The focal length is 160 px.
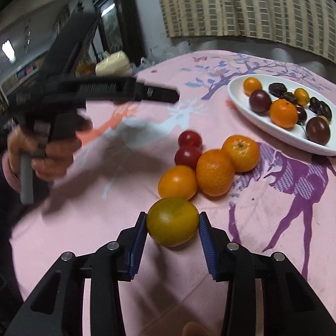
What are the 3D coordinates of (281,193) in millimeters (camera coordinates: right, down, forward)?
(117, 25, 132)

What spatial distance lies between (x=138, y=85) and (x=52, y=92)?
6.7 cm

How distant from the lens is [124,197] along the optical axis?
17.2cm

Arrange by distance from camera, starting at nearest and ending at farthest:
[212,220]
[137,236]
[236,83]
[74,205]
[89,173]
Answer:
[137,236], [212,220], [74,205], [89,173], [236,83]

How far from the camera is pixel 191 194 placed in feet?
0.464

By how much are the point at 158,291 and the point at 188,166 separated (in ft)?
0.399

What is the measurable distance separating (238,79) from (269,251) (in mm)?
302

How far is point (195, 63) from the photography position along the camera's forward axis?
0.469 metres

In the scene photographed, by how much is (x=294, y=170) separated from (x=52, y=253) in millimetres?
313

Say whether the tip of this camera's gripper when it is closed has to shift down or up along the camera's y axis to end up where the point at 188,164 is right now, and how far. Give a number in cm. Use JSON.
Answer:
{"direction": "up", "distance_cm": 4.7}

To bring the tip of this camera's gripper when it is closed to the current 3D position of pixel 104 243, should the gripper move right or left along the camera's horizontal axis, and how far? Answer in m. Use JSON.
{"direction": "left", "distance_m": 0.071}

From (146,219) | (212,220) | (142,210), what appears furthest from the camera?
(142,210)

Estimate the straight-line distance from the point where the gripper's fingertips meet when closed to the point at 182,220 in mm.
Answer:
23

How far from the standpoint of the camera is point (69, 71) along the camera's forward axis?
99mm

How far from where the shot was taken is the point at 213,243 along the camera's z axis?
0.078 metres

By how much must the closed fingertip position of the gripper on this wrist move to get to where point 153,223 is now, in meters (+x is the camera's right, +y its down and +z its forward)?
(-0.016, -0.003, -0.018)

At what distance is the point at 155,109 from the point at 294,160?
0.823 ft

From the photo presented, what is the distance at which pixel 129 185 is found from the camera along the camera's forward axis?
0.182m

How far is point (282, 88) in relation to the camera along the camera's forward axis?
232 mm

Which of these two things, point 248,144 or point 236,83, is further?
point 236,83

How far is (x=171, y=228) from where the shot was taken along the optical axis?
4.09 inches

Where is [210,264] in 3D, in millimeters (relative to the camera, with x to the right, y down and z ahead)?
(23, 52, 73)

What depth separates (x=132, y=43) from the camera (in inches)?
47.34

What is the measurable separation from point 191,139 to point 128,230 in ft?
0.406

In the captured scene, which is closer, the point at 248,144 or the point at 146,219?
the point at 146,219

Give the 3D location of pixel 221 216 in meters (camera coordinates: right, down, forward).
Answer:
(0.049, 0.045, 0.136)

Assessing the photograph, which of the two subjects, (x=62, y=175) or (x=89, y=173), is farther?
(x=89, y=173)
